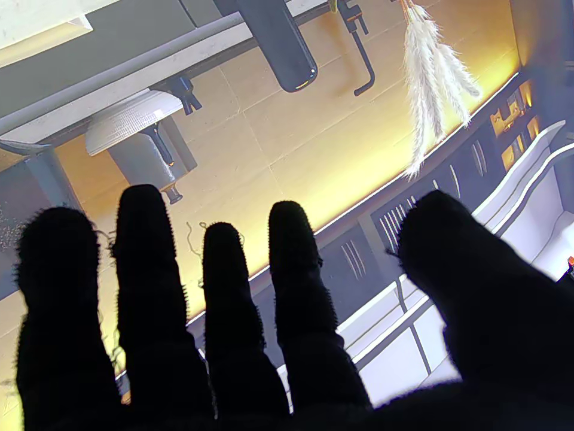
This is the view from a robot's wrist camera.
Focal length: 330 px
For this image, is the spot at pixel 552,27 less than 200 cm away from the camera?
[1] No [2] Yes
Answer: 2
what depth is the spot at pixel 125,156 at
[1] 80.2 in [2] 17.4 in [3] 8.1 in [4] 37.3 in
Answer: 2
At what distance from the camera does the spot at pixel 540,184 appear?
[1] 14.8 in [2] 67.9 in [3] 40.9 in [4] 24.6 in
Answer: 3
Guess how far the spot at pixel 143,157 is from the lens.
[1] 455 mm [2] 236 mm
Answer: 1
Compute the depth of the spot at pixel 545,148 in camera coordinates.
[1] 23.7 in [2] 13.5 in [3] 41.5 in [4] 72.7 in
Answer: 3
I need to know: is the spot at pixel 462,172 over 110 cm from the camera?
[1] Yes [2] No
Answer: 2
